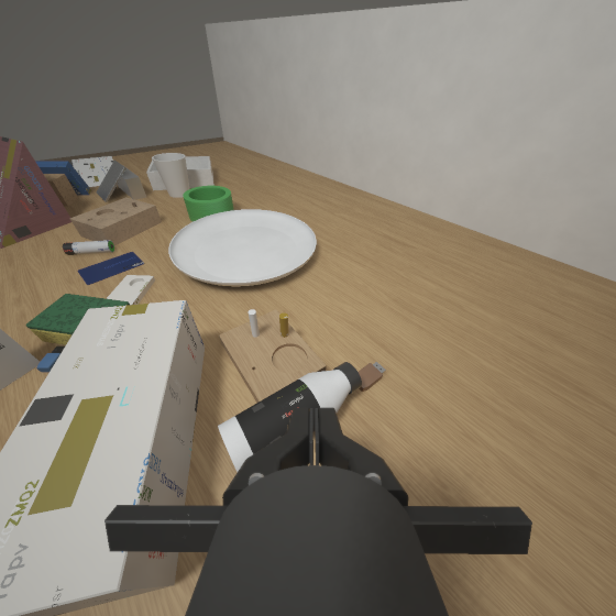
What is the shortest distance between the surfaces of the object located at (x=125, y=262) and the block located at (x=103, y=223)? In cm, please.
4.0
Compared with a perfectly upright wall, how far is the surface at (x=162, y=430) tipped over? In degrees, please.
0
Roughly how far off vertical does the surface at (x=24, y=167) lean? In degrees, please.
1
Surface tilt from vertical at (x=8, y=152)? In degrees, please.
41
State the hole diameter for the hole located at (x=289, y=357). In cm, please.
4.0
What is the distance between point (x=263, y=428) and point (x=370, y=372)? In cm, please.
13.6
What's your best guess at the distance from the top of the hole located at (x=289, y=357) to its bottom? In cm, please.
0.5
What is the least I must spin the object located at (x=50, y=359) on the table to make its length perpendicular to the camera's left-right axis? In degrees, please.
4
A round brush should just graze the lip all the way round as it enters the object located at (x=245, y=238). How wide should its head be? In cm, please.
25.3
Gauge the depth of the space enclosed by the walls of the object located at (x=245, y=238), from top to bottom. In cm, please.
2.1
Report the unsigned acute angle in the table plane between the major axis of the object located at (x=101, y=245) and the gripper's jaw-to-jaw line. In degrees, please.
11
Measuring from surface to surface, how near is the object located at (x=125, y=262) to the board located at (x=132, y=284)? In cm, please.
2.7
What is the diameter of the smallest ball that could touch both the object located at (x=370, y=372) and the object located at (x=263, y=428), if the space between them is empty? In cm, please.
0.6
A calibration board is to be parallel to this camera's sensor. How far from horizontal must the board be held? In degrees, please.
46
